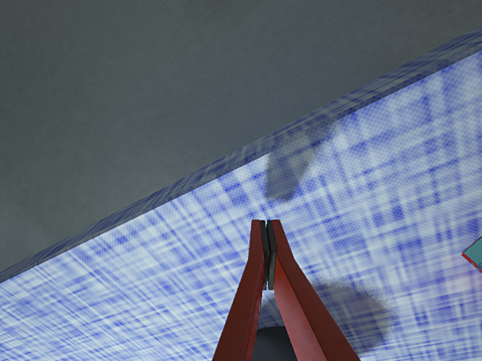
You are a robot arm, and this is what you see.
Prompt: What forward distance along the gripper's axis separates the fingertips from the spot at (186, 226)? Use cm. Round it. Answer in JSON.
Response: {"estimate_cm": 2}

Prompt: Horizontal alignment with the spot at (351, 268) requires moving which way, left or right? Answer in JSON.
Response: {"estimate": "right"}

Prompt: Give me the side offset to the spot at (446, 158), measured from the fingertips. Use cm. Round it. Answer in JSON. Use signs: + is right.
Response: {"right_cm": 8}

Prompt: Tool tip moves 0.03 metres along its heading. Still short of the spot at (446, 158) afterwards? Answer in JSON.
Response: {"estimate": false}

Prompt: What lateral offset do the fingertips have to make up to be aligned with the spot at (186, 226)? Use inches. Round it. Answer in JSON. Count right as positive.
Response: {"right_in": -2}

